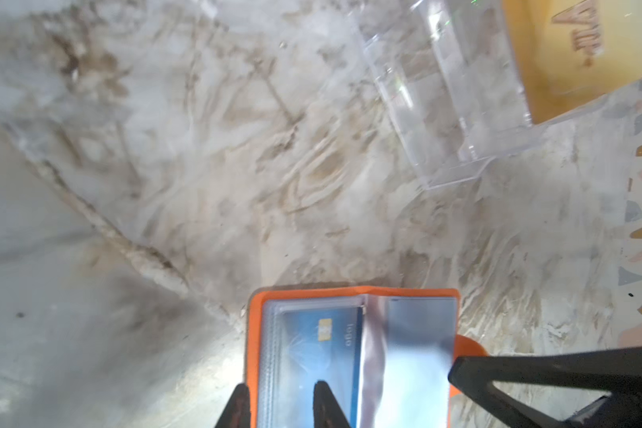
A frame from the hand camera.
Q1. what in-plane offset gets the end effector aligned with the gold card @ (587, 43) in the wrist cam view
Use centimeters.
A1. right by 16.4 / up by 11.4

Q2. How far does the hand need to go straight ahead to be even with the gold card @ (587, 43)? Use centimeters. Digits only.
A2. 10.9

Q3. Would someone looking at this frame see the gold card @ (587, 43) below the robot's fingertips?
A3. no

